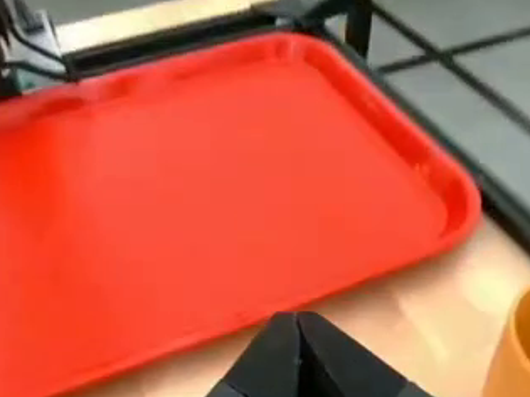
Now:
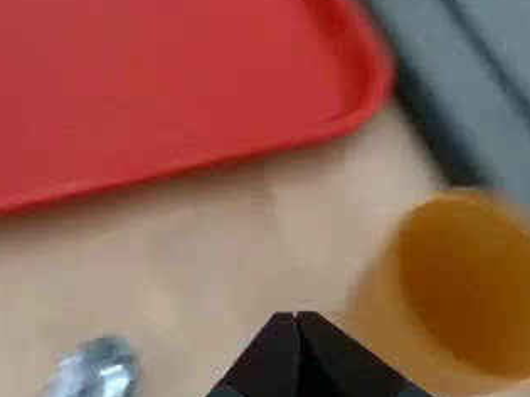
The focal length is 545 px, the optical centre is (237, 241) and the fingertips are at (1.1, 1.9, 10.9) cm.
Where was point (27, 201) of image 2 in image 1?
[208, 335]
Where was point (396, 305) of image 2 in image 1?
[525, 373]
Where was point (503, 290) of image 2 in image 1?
out of view
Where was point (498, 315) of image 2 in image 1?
out of view
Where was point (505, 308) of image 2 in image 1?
out of view
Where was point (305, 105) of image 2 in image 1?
[410, 230]
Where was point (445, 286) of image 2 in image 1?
out of view
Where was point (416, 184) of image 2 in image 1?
[527, 280]
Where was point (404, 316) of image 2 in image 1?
out of view
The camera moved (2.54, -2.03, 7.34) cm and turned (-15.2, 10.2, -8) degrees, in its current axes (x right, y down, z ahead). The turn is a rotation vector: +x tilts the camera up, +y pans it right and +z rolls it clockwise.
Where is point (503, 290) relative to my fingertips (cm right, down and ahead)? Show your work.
Same point in image 1: out of view, so can't triangulate
Depth by eye ≈ 22.3 cm
Right of the camera = (x - centre x) · depth / focal length = (503 - 237) · 22.3 / 545 = 10.9 cm
Down from the camera = (y - centre y) · depth / focal length = (290 - 241) · 22.3 / 545 = 2.0 cm
Offset = (right, down, depth) - fingertips = (10.9, 2.0, 22.3) - (1.1, 1.9, 10.9) = (9.8, 0.1, 11.4) cm
Between the fingers? no
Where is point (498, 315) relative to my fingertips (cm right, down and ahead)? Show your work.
Same point in image 1: out of view, so can't triangulate
Depth by eye ≈ 22.6 cm
Right of the camera = (x - centre x) · depth / focal length = (498 - 237) · 22.6 / 545 = 10.8 cm
Down from the camera = (y - centre y) · depth / focal length = (315 - 241) · 22.6 / 545 = 3.1 cm
Offset = (right, down, depth) - fingertips = (10.8, 3.1, 22.6) - (1.1, 1.9, 10.9) = (9.7, 1.2, 11.7) cm
Between the fingers? no
